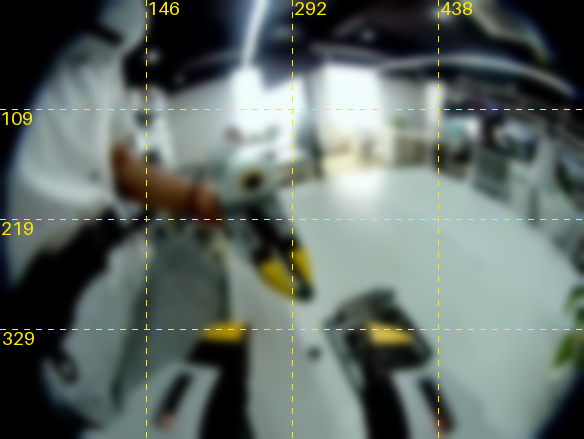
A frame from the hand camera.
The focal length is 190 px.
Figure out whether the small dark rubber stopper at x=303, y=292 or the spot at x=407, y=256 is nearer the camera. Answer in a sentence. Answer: When the spot at x=407, y=256 and the small dark rubber stopper at x=303, y=292 are compared by distance to the camera, the closer is the small dark rubber stopper at x=303, y=292.
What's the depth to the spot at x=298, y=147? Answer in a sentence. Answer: The distance from the camera to the spot at x=298, y=147 is 103.6 centimetres.
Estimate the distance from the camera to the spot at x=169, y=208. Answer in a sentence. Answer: Seen from the camera, the spot at x=169, y=208 lies at a depth of 27.9 centimetres.
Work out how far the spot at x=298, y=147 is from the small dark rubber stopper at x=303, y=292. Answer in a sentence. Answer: As the crow flies, the spot at x=298, y=147 to the small dark rubber stopper at x=303, y=292 is 101.3 centimetres.
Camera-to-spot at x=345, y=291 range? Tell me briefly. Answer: The spot at x=345, y=291 sits 36.3 centimetres from the camera.
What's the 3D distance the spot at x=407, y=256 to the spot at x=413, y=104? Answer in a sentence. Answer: The straight-line distance between the spot at x=407, y=256 and the spot at x=413, y=104 is 615.3 centimetres.
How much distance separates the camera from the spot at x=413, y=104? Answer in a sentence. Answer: The z-distance from the camera to the spot at x=413, y=104 is 410.4 centimetres.
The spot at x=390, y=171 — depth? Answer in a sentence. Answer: Seen from the camera, the spot at x=390, y=171 lies at a depth of 97.0 centimetres.
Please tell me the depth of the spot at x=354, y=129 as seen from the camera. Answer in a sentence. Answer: In camera coordinates, the spot at x=354, y=129 has a depth of 410.3 centimetres.
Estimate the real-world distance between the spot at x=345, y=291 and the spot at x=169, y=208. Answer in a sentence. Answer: The segment joining the spot at x=345, y=291 and the spot at x=169, y=208 has a length of 36.4 centimetres.
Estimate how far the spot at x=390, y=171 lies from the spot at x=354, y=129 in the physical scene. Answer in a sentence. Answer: The vector from the spot at x=354, y=129 to the spot at x=390, y=171 has a length of 388.4 centimetres.
